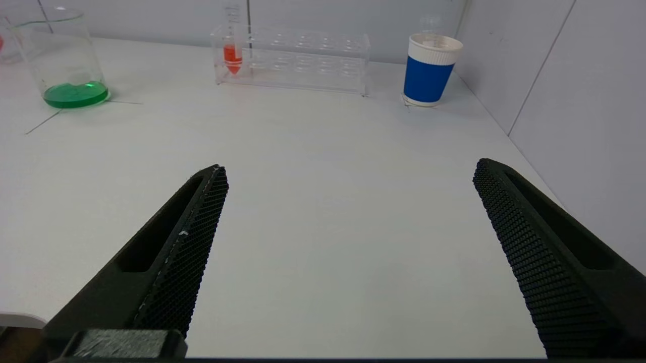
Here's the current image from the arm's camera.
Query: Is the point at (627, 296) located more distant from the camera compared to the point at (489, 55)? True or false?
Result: false
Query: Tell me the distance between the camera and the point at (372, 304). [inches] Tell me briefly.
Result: Looks like 9 in.
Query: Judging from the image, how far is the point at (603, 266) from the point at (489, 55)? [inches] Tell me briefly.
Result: Approximately 21 in.
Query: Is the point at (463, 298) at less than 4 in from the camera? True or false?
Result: false
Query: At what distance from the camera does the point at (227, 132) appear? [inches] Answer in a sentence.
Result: It's roughly 16 in from the lens.
